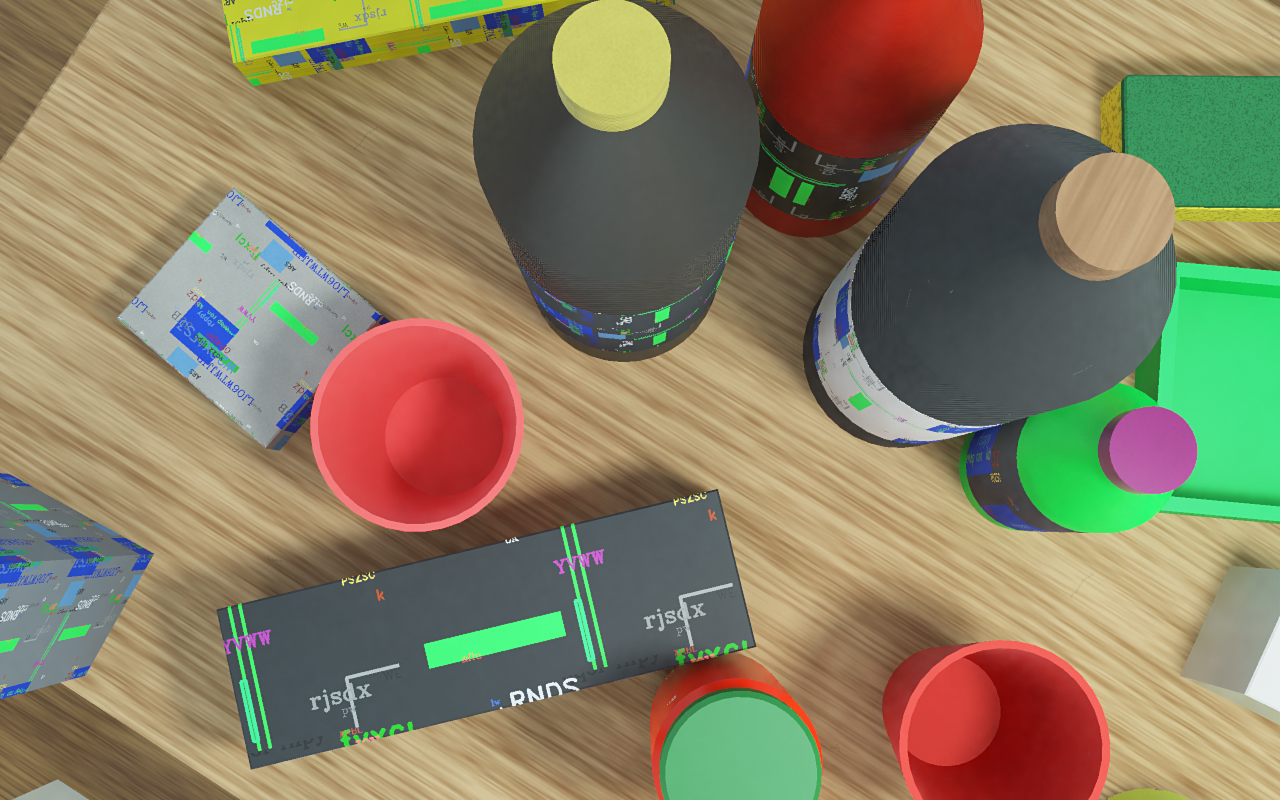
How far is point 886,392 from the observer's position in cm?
52.7

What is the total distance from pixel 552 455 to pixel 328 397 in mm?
119

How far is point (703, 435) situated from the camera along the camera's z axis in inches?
26.60

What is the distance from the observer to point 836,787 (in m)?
0.663

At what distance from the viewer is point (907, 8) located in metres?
0.442

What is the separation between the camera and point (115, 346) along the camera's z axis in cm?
67.9

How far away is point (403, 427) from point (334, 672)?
4.85 inches

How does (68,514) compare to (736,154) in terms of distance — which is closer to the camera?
(736,154)

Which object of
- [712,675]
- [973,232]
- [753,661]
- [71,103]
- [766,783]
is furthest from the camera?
[71,103]

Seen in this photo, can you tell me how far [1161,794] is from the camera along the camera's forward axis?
2.109 ft

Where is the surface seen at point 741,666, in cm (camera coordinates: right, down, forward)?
(4.1, 10.8, 59.7)

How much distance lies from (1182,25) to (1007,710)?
329mm

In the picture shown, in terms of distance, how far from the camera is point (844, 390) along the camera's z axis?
23.42 inches

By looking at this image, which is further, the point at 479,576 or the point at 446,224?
the point at 446,224

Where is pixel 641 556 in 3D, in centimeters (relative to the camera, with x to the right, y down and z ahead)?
(0.1, 6.4, 60.4)

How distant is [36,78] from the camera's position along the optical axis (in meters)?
1.519

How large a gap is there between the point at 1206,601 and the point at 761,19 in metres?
0.352

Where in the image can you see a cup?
[417,425]
